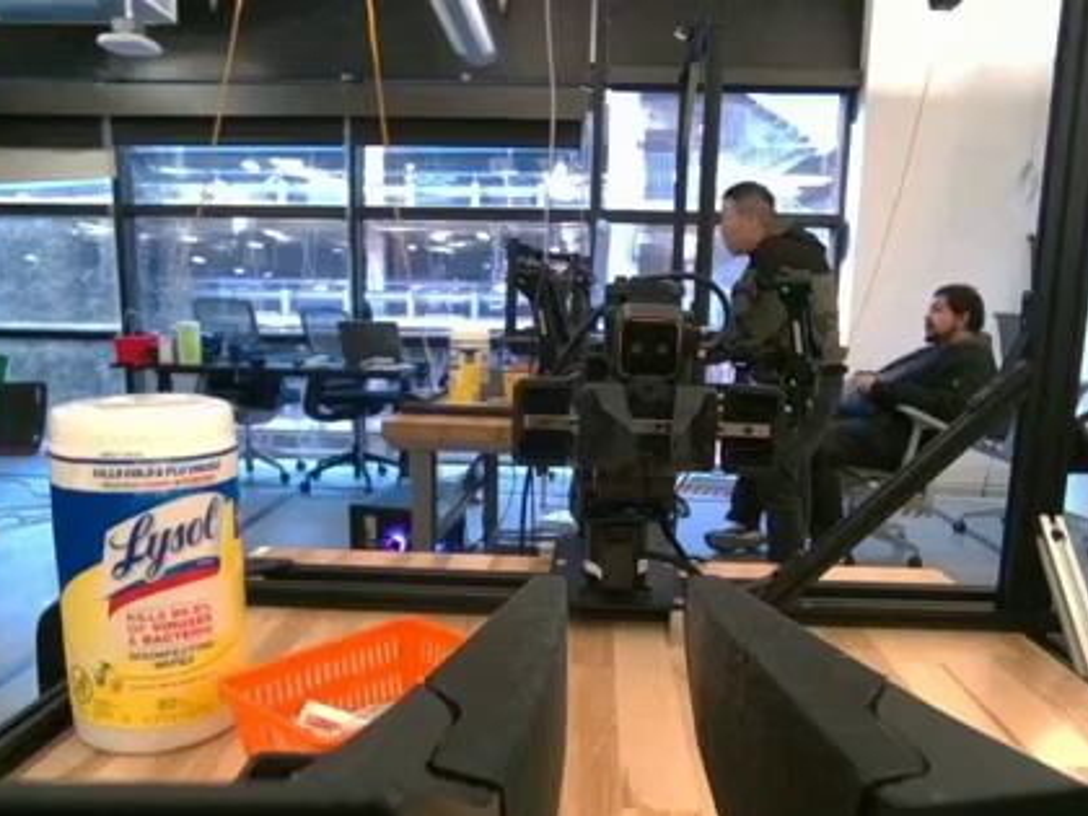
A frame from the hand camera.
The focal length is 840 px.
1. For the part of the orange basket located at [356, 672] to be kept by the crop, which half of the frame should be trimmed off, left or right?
right
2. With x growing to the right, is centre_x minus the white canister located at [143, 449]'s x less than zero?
no
